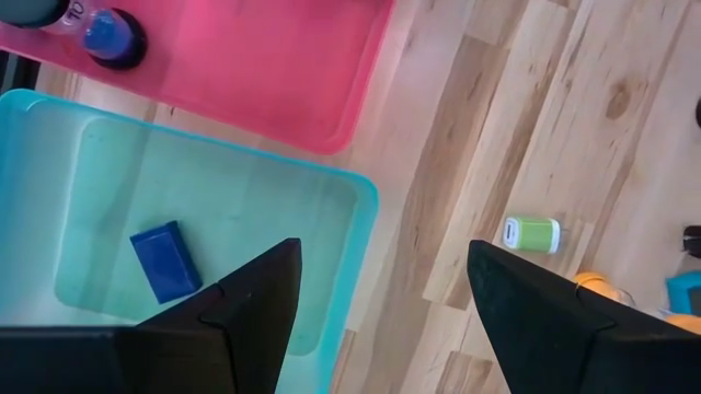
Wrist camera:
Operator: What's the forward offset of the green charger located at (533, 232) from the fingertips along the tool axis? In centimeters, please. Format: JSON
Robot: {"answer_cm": 17.3}
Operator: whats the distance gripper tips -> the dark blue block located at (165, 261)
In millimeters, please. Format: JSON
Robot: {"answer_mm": 245}
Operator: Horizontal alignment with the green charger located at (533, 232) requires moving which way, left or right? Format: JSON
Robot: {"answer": "right"}
